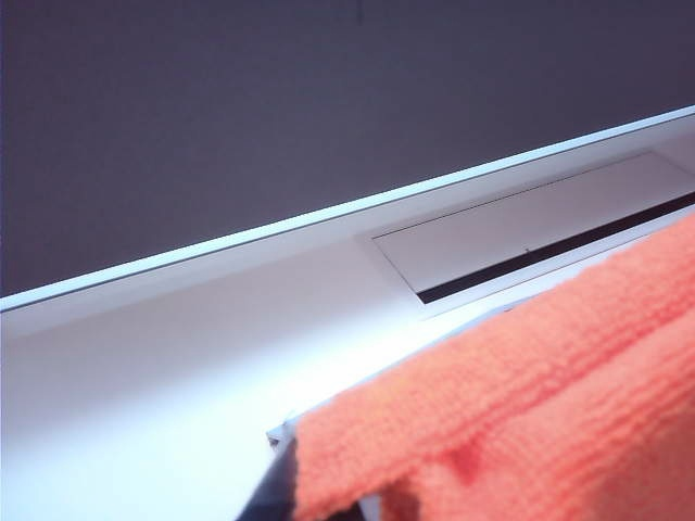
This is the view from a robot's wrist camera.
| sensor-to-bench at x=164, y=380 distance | 344 mm |
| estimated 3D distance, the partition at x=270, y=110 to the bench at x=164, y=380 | 209 mm |
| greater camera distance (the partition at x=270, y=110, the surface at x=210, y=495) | the partition at x=270, y=110 |
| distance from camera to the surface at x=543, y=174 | 532 mm |
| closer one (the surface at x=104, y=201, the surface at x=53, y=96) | the surface at x=53, y=96 |
